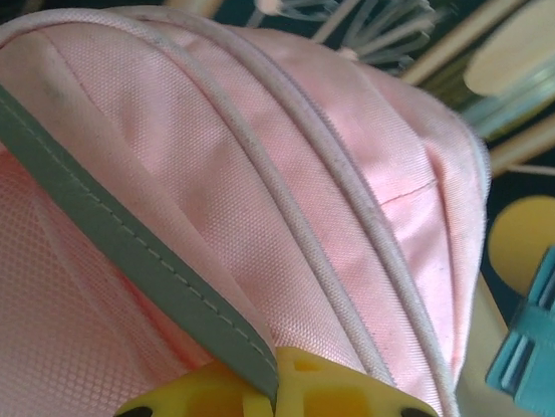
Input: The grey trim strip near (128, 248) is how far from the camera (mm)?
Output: Its depth is about 73 millimeters.
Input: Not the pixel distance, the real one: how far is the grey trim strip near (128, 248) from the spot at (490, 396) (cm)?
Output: Around 87.4 centimeters, point to point.
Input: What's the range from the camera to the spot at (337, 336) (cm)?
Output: 10.2 centimeters from the camera.
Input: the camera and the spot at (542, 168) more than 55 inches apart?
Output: Nope.
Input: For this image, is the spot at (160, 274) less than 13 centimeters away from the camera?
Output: Yep.
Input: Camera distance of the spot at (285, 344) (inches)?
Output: It's roughly 3.7 inches from the lens.
